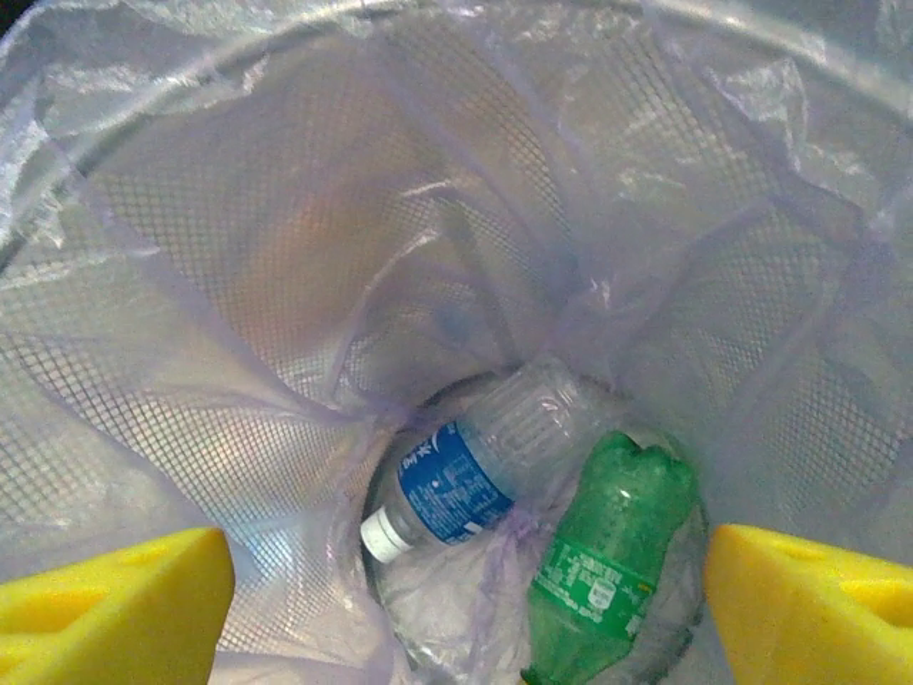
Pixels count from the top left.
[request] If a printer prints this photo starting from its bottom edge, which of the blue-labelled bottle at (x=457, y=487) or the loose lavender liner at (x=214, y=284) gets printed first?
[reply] the blue-labelled bottle
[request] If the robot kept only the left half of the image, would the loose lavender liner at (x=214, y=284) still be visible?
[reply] yes
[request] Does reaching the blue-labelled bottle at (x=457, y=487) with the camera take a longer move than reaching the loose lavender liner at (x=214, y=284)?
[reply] yes
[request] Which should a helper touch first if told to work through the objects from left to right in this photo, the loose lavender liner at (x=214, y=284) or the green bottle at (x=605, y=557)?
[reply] the loose lavender liner
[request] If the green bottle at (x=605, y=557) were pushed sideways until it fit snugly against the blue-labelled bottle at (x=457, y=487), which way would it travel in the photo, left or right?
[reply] left
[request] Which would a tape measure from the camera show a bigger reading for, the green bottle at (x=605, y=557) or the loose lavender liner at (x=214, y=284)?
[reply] the green bottle
